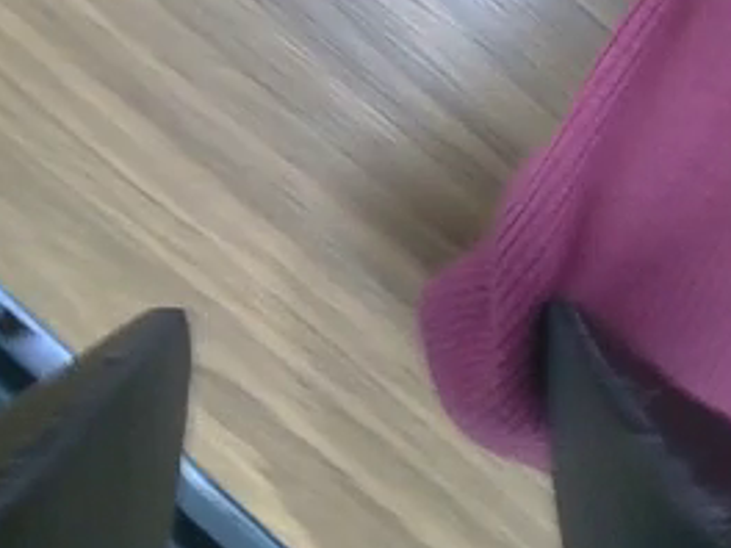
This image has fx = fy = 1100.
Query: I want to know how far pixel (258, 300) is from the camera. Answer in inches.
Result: 7 inches
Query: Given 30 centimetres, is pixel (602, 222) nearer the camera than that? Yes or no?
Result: Yes
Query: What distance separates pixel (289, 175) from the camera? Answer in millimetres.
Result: 177 millimetres
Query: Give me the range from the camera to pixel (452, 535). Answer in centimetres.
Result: 19 centimetres
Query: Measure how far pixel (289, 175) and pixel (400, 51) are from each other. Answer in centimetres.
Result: 3 centimetres
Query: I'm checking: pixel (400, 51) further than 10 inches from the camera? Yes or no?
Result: No
